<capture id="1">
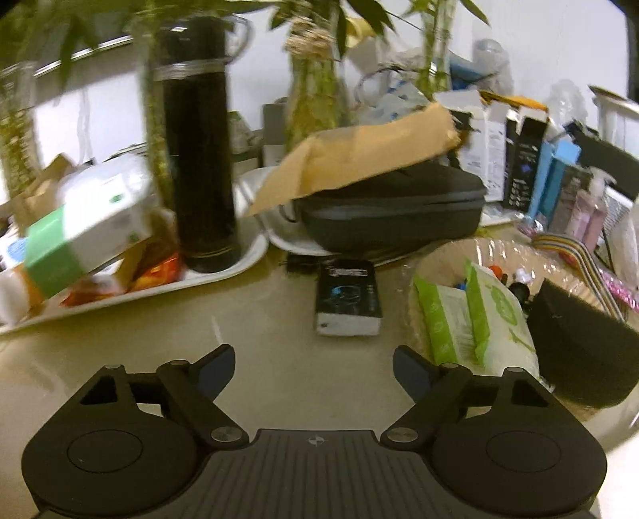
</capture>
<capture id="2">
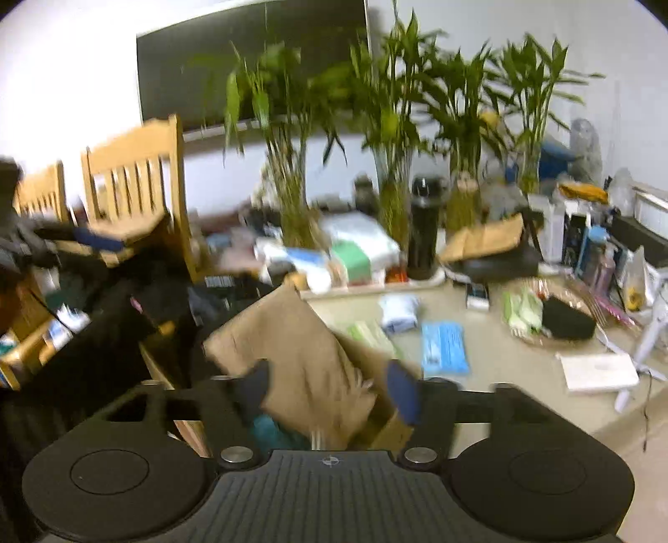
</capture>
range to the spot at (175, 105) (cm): 93.9
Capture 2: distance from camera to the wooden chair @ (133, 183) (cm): 75.3
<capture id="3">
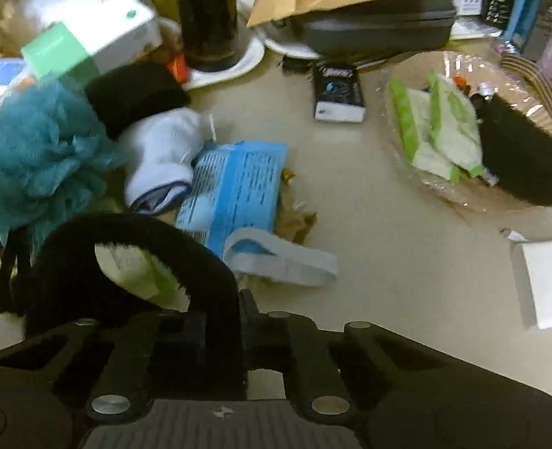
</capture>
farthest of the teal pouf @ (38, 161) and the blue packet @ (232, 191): blue packet
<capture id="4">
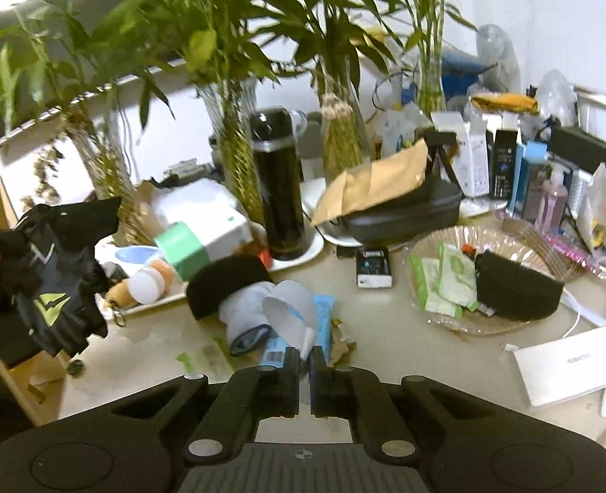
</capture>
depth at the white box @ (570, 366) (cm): 24.5
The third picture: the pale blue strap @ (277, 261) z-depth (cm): 24.3
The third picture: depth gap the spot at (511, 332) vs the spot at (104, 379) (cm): 18.2
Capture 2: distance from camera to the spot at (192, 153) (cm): 110.4
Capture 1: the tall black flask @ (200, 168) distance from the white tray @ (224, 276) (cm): 9.3
